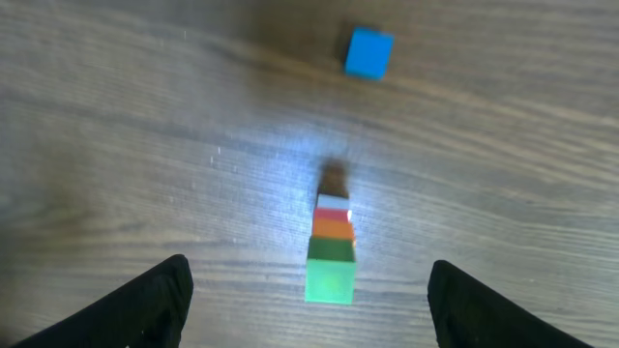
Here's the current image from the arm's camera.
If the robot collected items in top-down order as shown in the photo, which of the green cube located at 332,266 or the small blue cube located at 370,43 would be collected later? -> the green cube
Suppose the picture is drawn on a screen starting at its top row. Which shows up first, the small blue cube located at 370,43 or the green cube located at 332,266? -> the small blue cube
